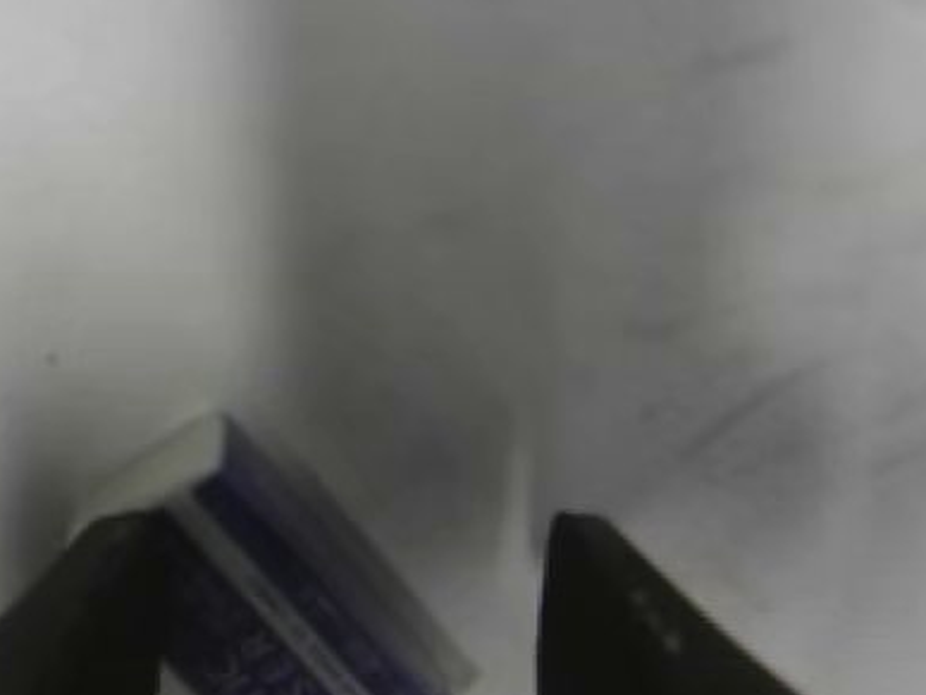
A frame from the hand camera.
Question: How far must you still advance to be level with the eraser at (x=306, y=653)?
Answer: 0.6 centimetres

